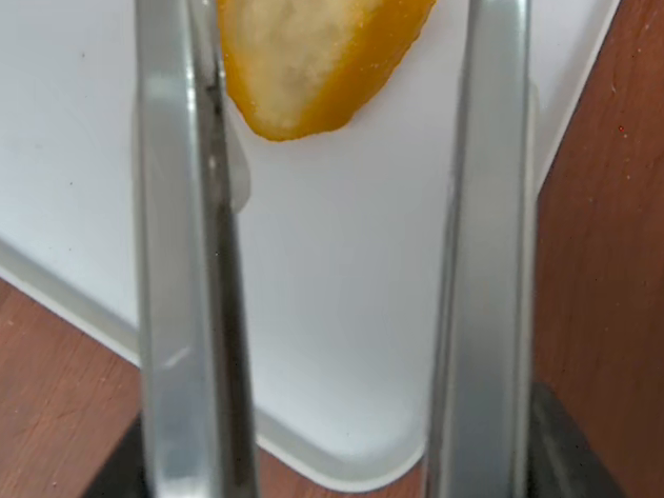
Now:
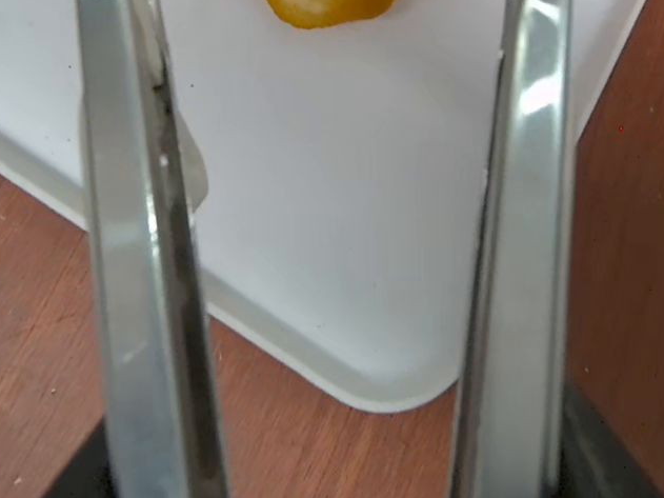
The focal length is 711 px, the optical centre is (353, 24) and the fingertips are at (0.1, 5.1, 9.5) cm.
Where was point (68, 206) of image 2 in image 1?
[70, 311]
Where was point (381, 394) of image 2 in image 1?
[355, 474]
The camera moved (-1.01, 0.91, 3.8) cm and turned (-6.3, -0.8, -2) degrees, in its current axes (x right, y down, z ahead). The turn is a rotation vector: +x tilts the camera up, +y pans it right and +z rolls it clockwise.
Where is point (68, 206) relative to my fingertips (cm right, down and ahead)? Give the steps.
In image 1: (70, 311)
Lens distortion: small
Without the rotation = (70, 311) rotated by (6.3, 0.8, 2) degrees = (83, 213)
Shift in x = 83 - 68 = 15 px
Pixels from centre = 83 - 353 = -270 px
Depth = (focal length · move right - pixels from centre · move ahead) / shift = (711 · (-1.01) - (-270) · 3.8) / 15 = (-718.11 - (-1026)) / 15 = 307.89 / 15 = 20.5 cm
Right of the camera ≈ -8.2 cm
Down from the camera ≈ 4.9 cm
Offset = (right, down, depth) - fingertips = (-8.2, 4.9, 20.5) - (0.1, 5.1, 9.5) = (-8.3, -0.2, 11.0) cm
Would closing now pinch that exact spot? no
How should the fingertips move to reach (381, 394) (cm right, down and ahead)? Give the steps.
In image 1: (355, 474)
Lens distortion: small
Without the rotation = (355, 474) rotated by (6.3, 0.8, 2) degrees = (351, 371)
Shift in x = 351 - 381 = -30 px
Pixels from centre = 351 - 353 = -2 px
Depth = (focal length · move right - pixels from centre · move ahead) / shift = (711 · (-1.01) - (-2) · 3.8) / (-30) = (-718.11 - (-7.6)) / (-30) = -710.51 / (-30) = 23.7 cm
Right of the camera ≈ 0.9 cm
Down from the camera ≈ 11.5 cm
Offset = (right, down, depth) - fingertips = (0.9, 11.5, 23.7) - (0.1, 5.1, 9.5) = (0.8, 6.4, 14.2) cm
Would closing now pinch that exact spot? no
